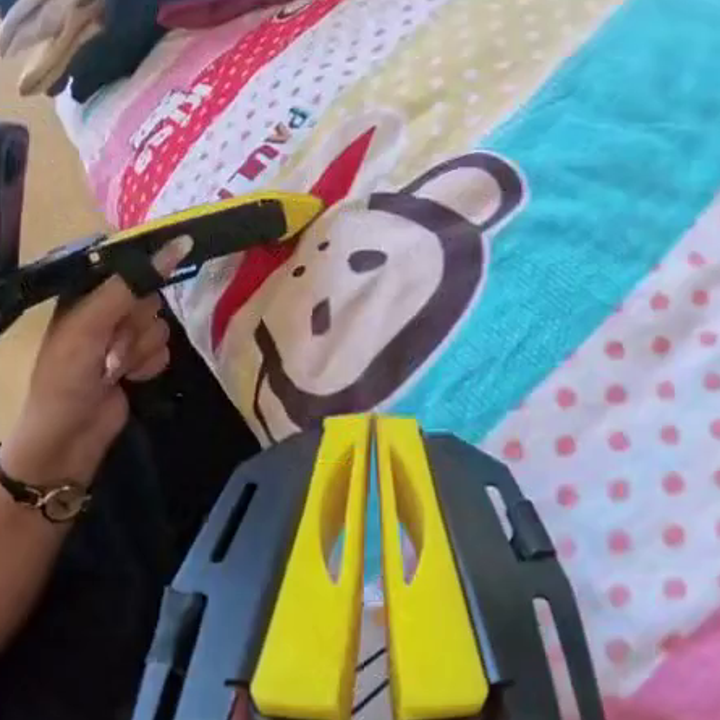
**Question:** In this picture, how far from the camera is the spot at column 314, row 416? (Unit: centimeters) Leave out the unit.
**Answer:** 20.6

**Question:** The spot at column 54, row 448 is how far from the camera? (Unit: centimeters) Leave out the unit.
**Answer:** 21.7

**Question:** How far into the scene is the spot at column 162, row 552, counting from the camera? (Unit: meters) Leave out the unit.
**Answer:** 0.315

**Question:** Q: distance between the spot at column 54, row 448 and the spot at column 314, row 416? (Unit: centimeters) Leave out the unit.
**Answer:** 15.1

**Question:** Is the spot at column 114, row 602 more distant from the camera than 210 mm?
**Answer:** Yes.

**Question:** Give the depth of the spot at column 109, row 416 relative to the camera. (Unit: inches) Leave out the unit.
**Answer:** 9.1

